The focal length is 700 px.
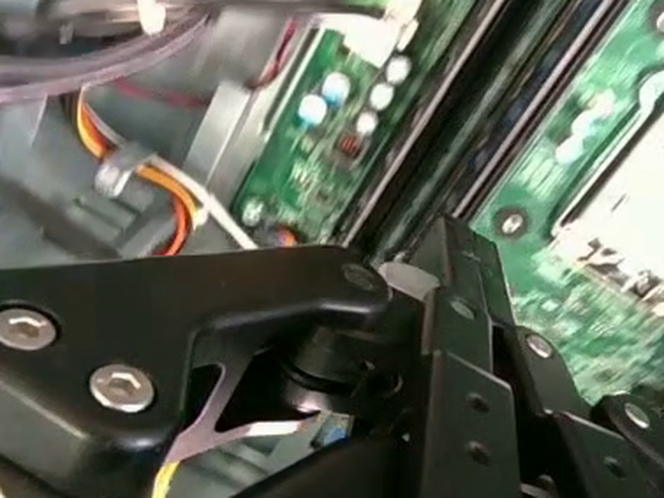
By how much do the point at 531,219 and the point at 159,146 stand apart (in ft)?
0.42

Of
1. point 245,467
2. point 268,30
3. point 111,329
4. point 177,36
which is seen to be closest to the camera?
point 111,329

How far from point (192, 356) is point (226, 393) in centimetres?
1.8

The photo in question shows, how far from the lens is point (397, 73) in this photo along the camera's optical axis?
7.86 inches

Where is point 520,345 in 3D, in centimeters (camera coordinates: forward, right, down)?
(12.5, 3.5, 1.8)

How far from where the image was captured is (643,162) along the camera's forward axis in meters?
0.20

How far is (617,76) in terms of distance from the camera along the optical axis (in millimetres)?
200

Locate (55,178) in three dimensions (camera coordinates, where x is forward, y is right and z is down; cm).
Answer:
(20.5, -7.7, -1.9)

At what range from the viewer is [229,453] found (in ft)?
1.00

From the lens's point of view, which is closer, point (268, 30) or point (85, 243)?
point (85, 243)

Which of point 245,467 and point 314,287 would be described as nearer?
point 314,287

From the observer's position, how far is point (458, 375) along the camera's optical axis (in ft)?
0.32

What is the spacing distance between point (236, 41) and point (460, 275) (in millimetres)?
127

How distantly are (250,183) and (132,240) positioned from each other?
0.163ft

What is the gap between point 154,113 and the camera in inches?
9.59

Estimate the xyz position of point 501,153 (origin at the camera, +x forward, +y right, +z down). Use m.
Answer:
(0.212, 0.052, -0.029)

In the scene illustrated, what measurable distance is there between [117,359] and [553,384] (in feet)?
0.24

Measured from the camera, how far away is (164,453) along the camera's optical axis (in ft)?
0.25

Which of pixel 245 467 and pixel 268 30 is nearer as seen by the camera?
pixel 268 30

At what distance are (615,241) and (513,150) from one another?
45 millimetres

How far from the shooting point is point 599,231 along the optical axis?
217 millimetres

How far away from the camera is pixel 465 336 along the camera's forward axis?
0.372 ft

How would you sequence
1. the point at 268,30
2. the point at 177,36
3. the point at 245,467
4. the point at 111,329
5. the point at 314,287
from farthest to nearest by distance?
the point at 245,467 → the point at 268,30 → the point at 177,36 → the point at 314,287 → the point at 111,329
